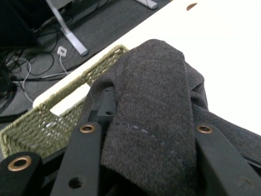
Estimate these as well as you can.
Prompt: From this vantage point, how far off is the spot at pixel (39, 56)? No need to be exact.
Response: 1626mm

Prompt: From where this photo was taken, how far away is the spot at pixel (1, 67)? No need to be exact.
Response: 1539mm

Prompt: How far is the spot at pixel (81, 102) from where the picture was taken? No need to be exact.
Response: 350mm

Prompt: Can you tell me whether the spot at pixel (208, 69) or the spot at pixel (158, 173) is closer to the camera?
Response: the spot at pixel (158, 173)

Prompt: i need the depth for the spot at pixel (70, 15)
No need to be exact.
Response: 1873mm

Prompt: Say the depth of the spot at pixel (222, 42). No need to be exact.
Response: 436mm

